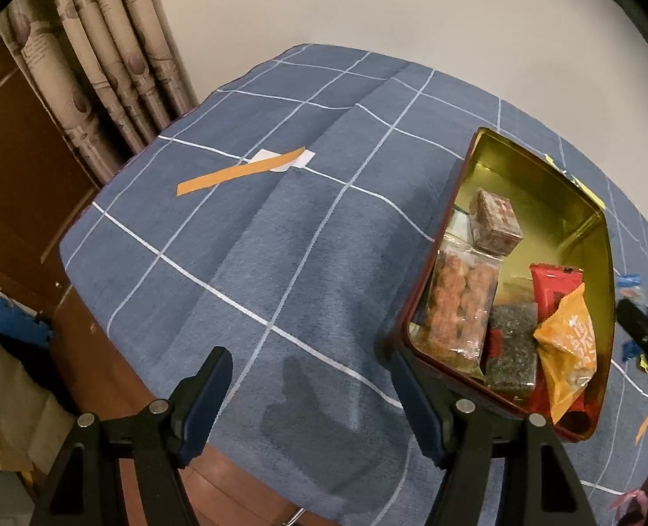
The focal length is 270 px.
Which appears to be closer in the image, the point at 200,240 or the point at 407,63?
the point at 200,240

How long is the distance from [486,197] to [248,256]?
18.8 cm

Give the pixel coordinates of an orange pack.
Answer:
[570,350]

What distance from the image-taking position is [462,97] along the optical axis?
330 millimetres

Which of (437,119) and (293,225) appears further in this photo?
(437,119)

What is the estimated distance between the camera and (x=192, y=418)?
0.06m

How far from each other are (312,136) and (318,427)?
270mm

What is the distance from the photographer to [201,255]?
21.0 cm

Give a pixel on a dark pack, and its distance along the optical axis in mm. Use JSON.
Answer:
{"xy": [513, 347], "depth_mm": 138}

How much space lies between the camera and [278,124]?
0.29m

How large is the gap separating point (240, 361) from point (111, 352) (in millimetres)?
867

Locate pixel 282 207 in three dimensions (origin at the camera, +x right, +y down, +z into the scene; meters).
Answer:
(-0.032, -0.045, 0.213)

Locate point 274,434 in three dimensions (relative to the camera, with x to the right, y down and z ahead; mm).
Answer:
(-30, 107, 146)

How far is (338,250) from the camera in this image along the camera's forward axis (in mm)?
194

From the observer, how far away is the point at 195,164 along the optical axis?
0.861ft

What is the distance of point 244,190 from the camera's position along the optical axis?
0.789ft

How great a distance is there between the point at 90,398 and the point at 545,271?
3.798 feet

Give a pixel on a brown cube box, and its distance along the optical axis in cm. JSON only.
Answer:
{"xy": [494, 223], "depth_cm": 16.5}

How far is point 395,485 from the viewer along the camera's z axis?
0.13 m

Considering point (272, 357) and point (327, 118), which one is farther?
point (327, 118)

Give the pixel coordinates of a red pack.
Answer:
(552, 284)
